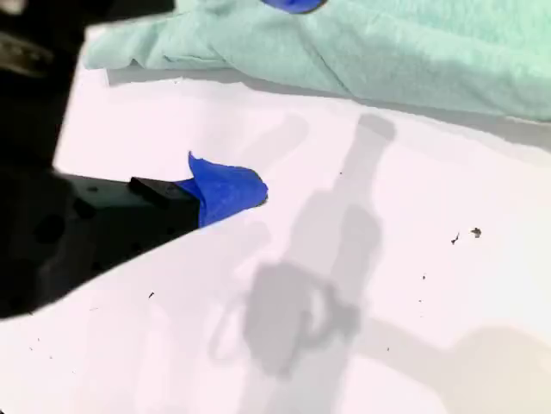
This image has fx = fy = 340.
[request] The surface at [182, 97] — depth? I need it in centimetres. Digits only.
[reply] 23
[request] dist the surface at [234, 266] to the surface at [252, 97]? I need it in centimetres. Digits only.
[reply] 10
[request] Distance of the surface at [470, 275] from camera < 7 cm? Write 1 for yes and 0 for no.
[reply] 0
